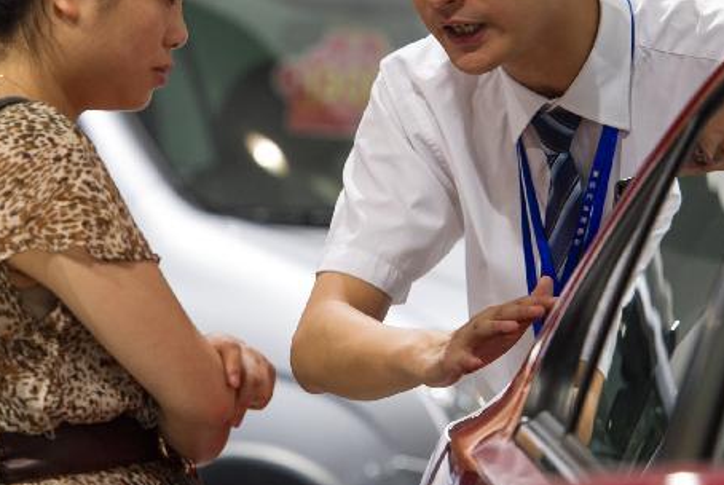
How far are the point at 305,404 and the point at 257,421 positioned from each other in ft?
0.41

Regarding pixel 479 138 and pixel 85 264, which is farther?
pixel 479 138

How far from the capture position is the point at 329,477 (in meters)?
7.90

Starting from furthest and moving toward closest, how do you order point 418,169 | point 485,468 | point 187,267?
1. point 187,267
2. point 418,169
3. point 485,468

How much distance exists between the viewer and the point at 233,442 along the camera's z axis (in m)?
8.20

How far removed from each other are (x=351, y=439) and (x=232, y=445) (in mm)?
419

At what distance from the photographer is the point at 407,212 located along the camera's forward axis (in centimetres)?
553

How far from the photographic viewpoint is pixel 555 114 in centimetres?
529

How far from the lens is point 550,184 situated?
5289 millimetres

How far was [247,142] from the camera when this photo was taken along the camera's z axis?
9516mm

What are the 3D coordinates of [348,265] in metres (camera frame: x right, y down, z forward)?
(-0.02, 0.03, 5.54)

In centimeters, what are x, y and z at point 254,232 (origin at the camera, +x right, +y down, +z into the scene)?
(-23, -2, 867)

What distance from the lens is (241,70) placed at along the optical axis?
31.9ft

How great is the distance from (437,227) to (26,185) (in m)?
1.53

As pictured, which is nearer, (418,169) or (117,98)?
(117,98)

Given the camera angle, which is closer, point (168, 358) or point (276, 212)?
point (168, 358)

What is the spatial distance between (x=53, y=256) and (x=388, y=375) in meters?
1.12

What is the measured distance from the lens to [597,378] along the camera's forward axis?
3.80 m

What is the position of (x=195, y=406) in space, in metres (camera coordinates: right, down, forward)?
(-0.18, 0.17, 4.22)

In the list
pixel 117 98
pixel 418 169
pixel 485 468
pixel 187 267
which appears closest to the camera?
pixel 485 468

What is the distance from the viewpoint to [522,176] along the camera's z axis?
17.3 ft

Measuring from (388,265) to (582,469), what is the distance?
2.15 metres

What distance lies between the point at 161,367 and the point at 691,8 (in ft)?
5.03
